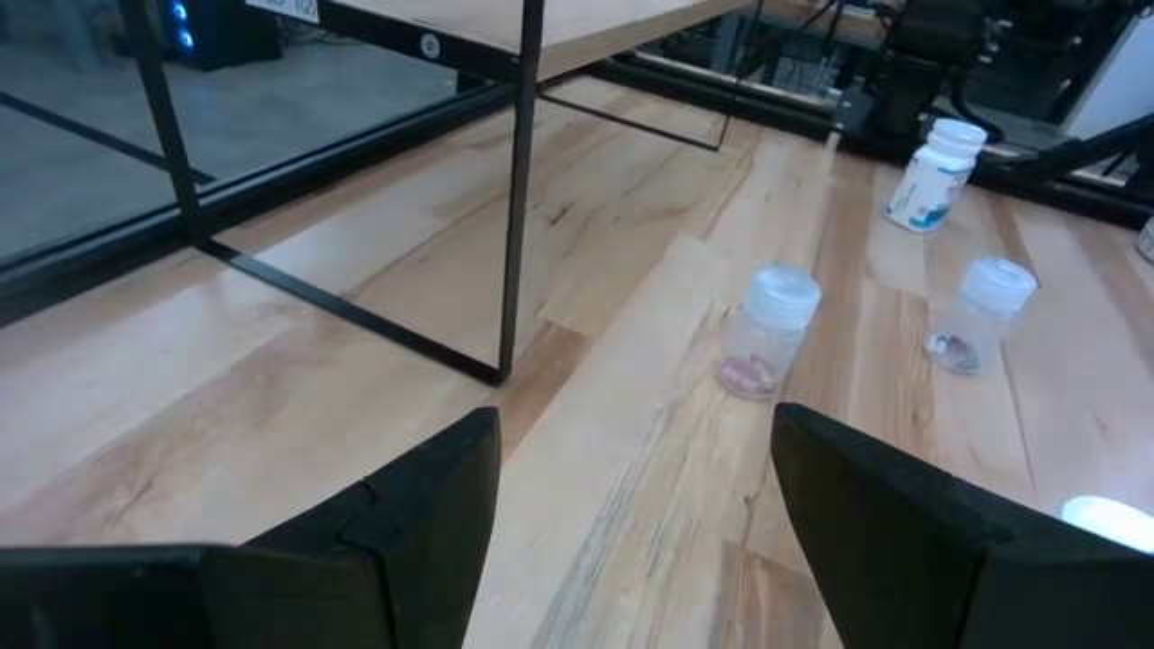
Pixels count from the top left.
the small translucent bottle at pixel 770,318 distance to camera	26.9 centimetres
true length of the small translucent bottle at pixel 770,318	6.8 centimetres
the small translucent bottle at pixel 770,318 breadth	3.5 centimetres
